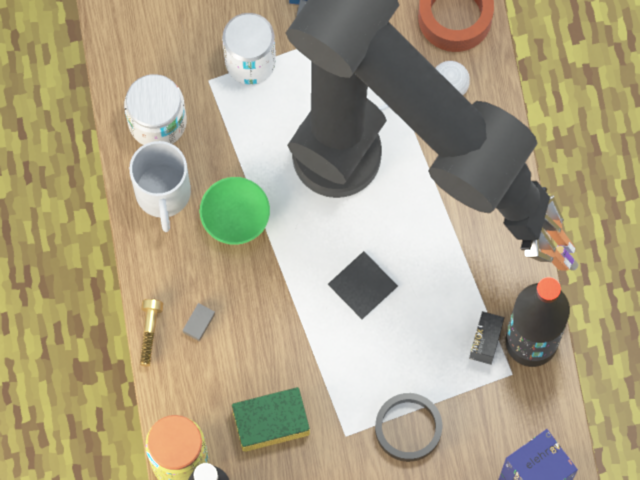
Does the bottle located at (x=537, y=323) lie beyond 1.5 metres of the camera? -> yes
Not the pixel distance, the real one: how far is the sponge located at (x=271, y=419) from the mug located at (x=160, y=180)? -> about 0.40 metres
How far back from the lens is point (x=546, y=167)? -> about 4.69 metres
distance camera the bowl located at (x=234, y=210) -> about 3.77 metres
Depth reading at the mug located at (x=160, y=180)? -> about 3.79 metres
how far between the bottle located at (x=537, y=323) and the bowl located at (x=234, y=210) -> about 0.51 metres
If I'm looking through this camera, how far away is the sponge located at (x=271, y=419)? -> about 3.66 metres
